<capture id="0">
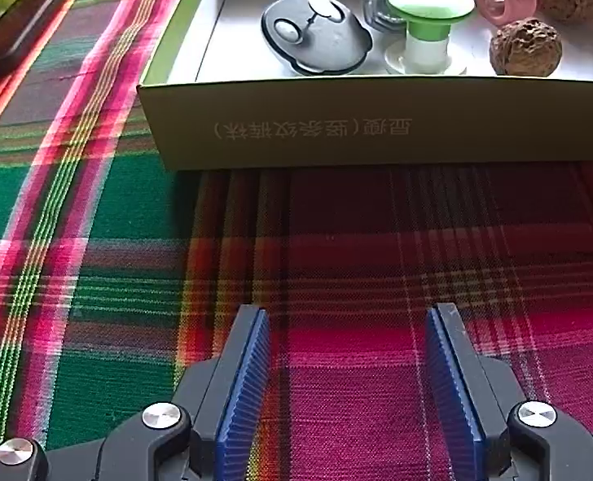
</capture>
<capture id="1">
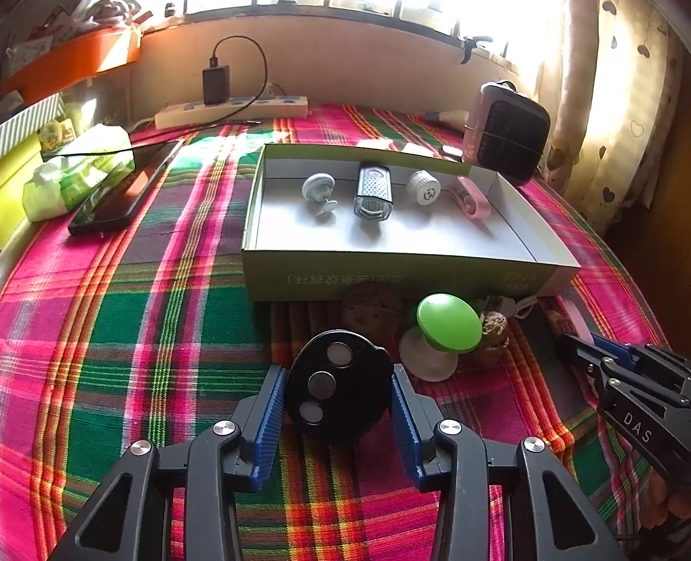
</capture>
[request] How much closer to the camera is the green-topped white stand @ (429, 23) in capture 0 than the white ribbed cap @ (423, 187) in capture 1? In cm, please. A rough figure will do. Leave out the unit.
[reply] 7
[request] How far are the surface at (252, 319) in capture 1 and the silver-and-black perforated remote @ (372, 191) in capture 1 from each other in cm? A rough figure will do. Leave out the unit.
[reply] 12
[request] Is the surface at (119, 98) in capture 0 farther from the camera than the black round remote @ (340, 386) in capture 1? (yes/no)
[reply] yes
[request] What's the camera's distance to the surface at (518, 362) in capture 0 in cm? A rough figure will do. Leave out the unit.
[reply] 12
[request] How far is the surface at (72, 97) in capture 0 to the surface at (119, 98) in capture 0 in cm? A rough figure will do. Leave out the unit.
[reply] 3
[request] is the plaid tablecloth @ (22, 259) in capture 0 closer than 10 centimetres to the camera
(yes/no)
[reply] no
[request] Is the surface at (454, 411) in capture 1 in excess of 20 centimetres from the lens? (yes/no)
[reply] no
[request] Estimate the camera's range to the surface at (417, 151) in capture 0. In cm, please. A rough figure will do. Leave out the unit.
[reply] 15
